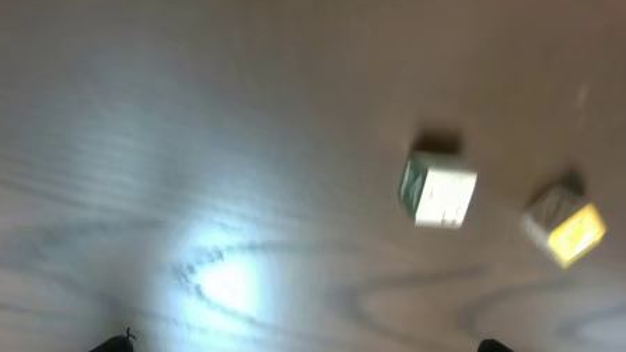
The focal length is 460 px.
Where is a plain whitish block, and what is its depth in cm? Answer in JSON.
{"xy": [439, 180], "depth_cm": 24.7}
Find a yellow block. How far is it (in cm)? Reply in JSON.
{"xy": [576, 236], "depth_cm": 28.1}
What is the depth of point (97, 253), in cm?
26.6
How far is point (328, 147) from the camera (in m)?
0.26
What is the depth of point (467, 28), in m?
0.25
